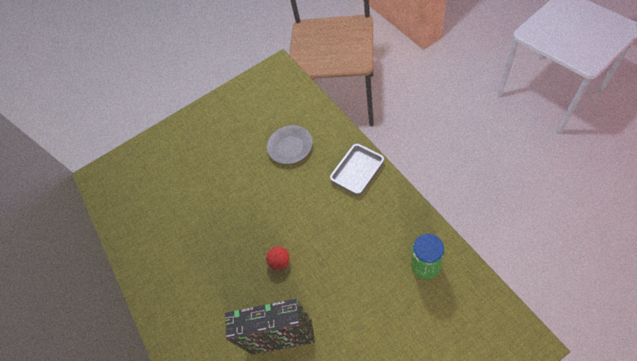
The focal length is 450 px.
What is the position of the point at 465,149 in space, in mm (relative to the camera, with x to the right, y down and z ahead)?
(801, -170, 2441)

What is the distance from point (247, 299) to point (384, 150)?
149.2 centimetres

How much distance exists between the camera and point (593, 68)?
2.022m

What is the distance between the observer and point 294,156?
143.3 cm

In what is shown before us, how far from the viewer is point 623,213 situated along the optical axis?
2.142 metres

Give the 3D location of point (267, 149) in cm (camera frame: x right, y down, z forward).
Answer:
(-16.3, -10.1, 144.3)

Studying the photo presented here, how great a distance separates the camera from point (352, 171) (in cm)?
137.4

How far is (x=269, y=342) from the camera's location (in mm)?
1060

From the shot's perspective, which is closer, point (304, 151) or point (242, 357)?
point (242, 357)

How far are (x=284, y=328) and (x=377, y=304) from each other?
0.305 m

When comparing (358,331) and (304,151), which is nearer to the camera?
(358,331)

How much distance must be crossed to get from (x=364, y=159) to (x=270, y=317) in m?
0.602

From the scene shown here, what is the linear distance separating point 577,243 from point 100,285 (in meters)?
2.016

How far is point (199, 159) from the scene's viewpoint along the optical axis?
1.488 metres

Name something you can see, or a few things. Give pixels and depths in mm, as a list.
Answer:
- tray (357,170): 1374 mm
- jar (427,256): 1074 mm
- box (270,327): 970 mm
- plate (289,144): 1458 mm

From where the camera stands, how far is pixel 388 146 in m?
2.523

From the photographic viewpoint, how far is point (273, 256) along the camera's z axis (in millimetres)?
1214

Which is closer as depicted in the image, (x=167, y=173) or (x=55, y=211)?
(x=55, y=211)
